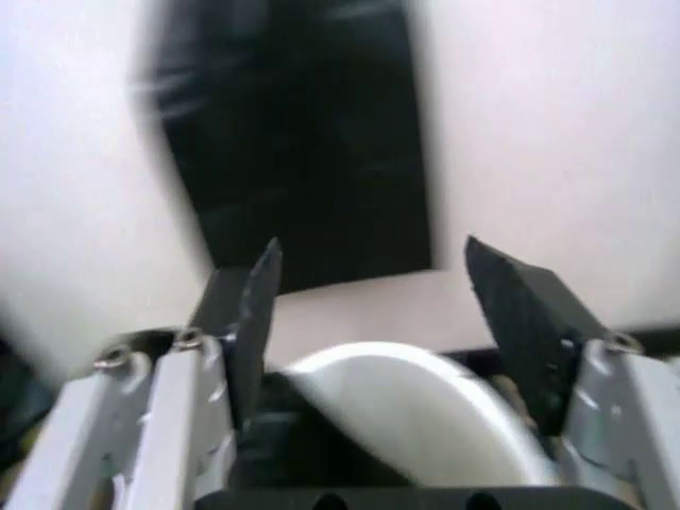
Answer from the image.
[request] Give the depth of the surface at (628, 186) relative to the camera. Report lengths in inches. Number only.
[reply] 15.2
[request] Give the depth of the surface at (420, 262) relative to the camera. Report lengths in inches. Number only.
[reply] 16.9
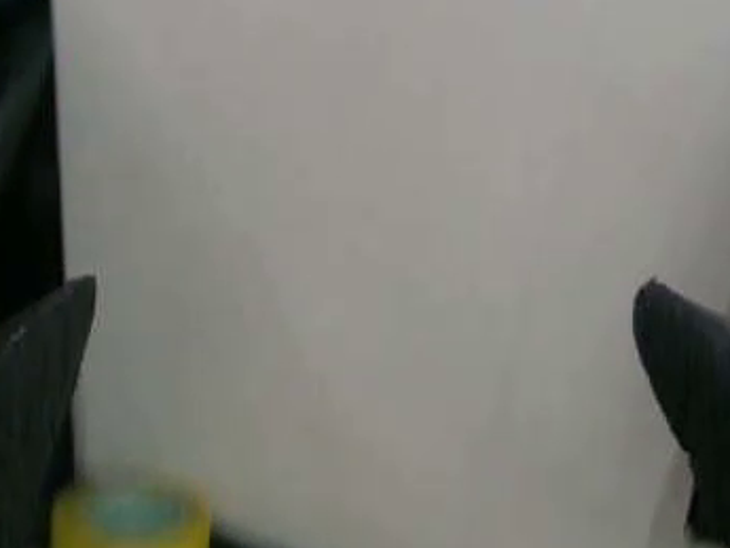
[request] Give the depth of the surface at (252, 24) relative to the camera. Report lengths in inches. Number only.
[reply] 16.2
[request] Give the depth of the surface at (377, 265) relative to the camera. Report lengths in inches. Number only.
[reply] 17.6
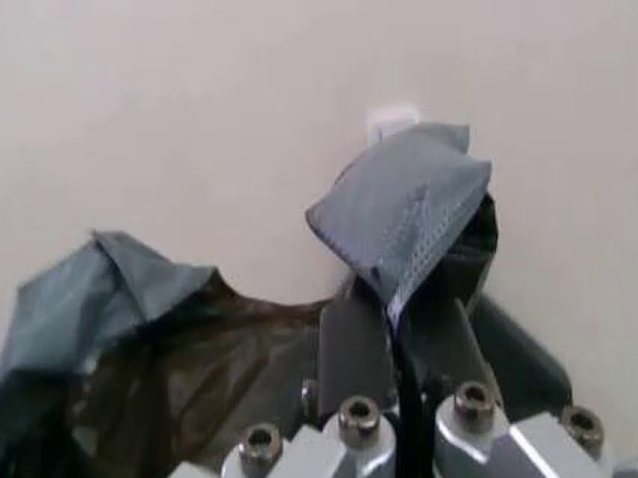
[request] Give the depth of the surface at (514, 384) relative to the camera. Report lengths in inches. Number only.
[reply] 16.7
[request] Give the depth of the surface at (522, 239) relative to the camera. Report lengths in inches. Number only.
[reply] 17.2
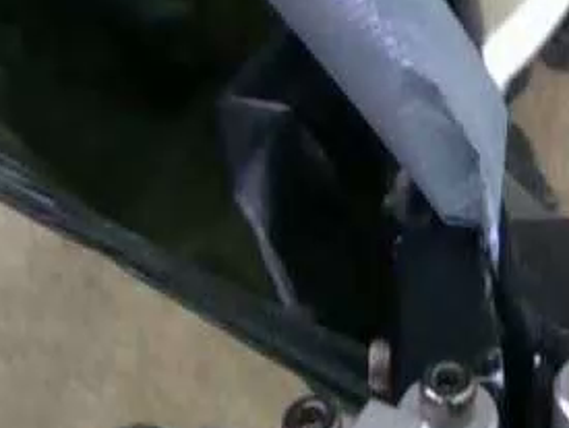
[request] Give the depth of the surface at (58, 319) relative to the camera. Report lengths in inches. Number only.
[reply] 18.3
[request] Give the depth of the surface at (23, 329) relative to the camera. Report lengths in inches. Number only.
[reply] 18.3
